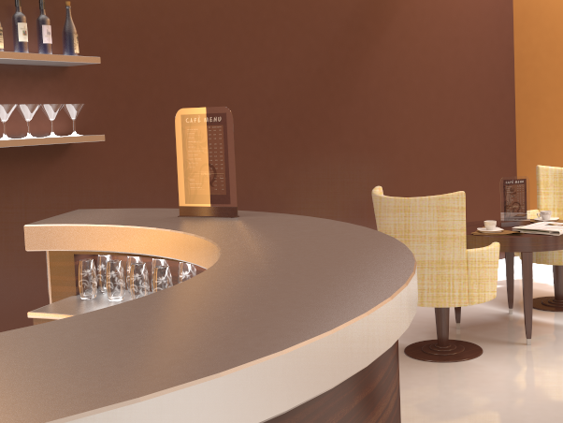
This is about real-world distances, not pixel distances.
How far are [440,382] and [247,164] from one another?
2109 mm

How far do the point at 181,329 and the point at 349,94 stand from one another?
201 inches

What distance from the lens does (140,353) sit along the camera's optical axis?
1.34 m

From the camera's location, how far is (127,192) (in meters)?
5.06

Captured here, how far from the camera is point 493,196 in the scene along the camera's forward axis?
740 cm

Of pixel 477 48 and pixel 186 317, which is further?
pixel 477 48

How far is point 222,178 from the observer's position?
312 cm

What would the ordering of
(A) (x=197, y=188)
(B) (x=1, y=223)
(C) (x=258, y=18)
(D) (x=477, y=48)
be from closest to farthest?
(A) (x=197, y=188)
(B) (x=1, y=223)
(C) (x=258, y=18)
(D) (x=477, y=48)

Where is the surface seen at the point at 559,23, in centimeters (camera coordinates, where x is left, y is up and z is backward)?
(-239, 161, -695)

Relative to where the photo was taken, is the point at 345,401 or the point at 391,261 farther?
the point at 391,261

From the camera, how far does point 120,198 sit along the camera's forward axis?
502 centimetres

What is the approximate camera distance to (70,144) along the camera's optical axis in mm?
4706

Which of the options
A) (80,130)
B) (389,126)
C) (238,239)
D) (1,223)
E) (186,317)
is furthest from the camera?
(389,126)

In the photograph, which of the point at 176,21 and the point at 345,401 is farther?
the point at 176,21

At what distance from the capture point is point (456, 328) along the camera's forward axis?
18.3ft

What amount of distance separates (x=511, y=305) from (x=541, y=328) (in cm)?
43

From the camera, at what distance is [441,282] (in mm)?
4693

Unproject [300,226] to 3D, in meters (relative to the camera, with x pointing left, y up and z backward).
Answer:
(-0.06, -0.05, -2.76)

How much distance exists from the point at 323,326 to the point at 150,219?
71.6 inches

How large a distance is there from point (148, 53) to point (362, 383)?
386 cm

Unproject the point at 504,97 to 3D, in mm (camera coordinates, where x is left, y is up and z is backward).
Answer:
(-2021, 1028, -7390)

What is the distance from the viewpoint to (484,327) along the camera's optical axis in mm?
5592

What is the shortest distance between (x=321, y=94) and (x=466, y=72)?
1.62 m
